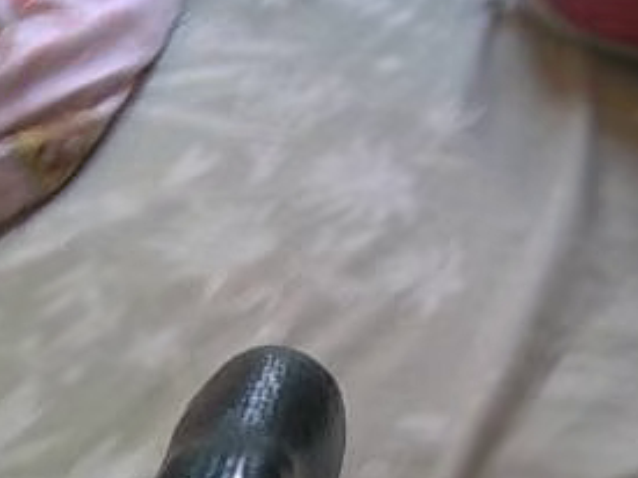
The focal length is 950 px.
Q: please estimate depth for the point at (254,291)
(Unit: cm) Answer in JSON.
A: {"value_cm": 55.7}
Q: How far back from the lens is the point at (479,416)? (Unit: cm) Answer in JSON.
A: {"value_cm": 47.7}
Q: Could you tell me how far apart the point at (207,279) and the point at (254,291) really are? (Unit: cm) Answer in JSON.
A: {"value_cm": 2.9}
